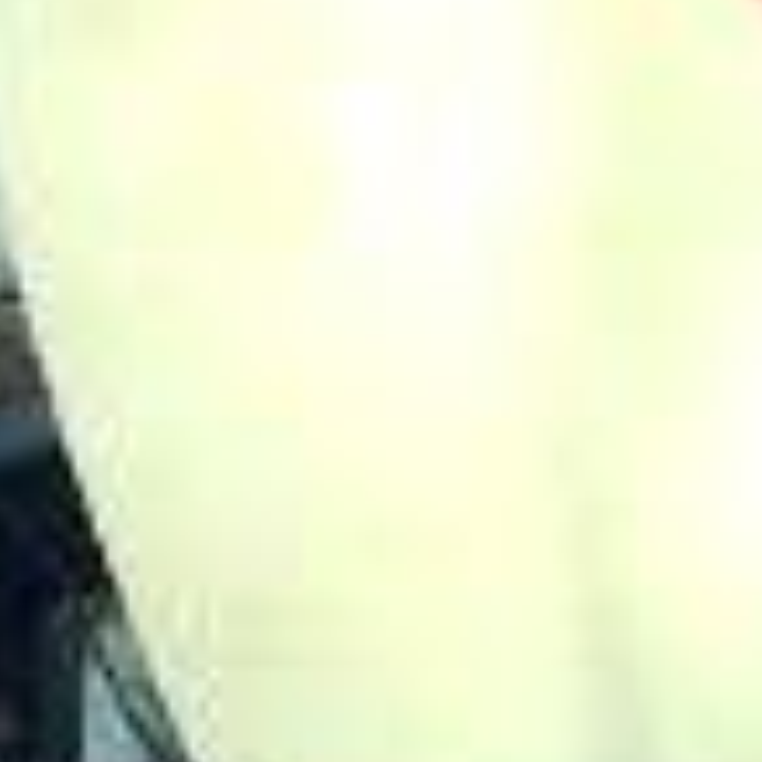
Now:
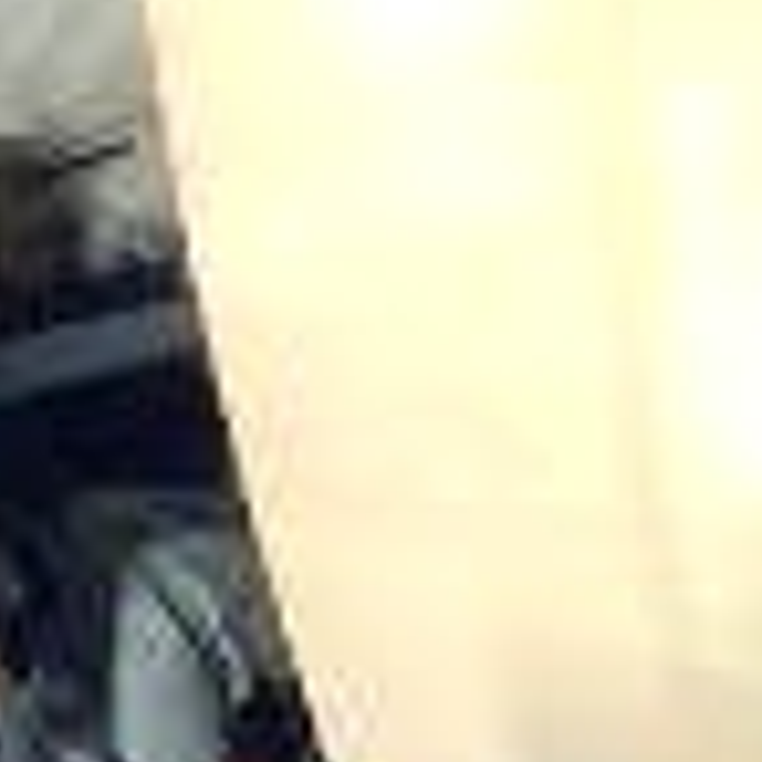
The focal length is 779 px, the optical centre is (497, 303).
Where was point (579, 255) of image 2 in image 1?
out of view
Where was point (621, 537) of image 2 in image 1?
[168, 18]
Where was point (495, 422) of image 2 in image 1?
[107, 8]
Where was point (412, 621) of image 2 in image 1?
[98, 266]
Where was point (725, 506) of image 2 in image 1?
out of view
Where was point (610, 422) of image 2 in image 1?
out of view
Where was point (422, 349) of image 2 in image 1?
out of view
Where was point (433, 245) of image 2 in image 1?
out of view
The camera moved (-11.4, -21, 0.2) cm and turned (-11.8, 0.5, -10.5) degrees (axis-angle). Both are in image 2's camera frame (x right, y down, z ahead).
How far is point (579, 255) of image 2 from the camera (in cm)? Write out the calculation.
In image 1: out of view, so can't triangulate
Depth ≈ 18.7 cm
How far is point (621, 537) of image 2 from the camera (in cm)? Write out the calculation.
In image 1: (168, 18)
Lens distortion: too large to triangulate
Depth ≈ 19.6 cm
